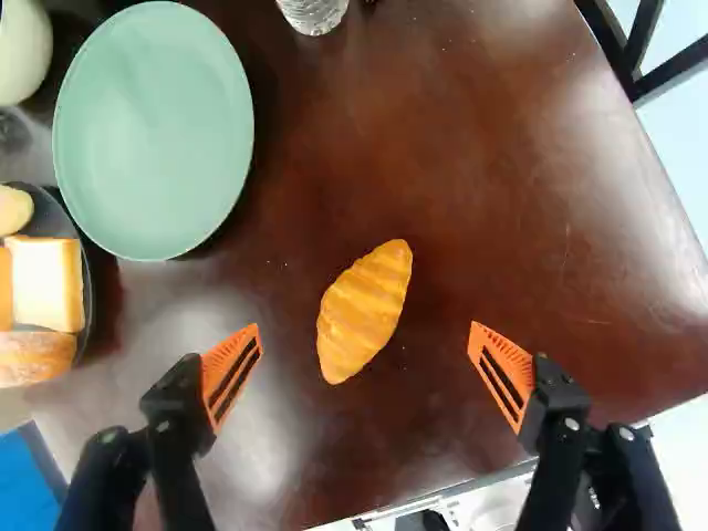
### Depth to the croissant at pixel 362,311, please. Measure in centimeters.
20.8 cm.

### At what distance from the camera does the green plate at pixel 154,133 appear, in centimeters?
26.6 cm.

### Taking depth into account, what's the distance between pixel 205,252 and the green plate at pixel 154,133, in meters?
0.132 m.

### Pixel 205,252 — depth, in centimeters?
27.5 cm.

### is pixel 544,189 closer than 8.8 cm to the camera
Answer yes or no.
No.

